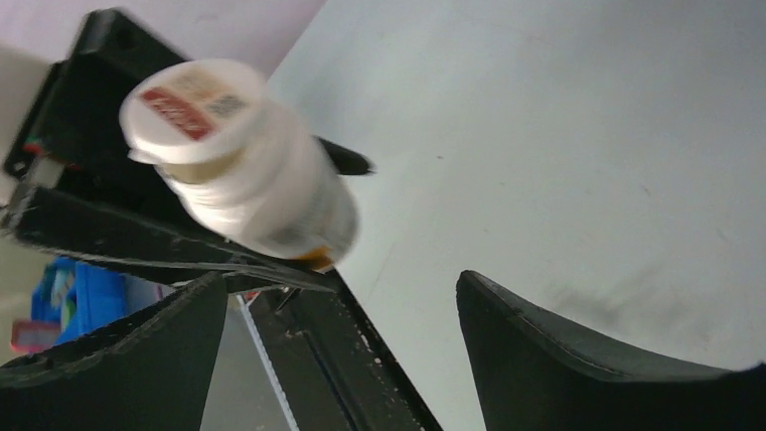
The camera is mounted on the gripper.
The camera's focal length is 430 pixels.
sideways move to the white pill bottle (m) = 0.029 left
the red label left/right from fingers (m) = 0.045 left
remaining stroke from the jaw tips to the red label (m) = 0.017
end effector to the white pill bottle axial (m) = 0.009
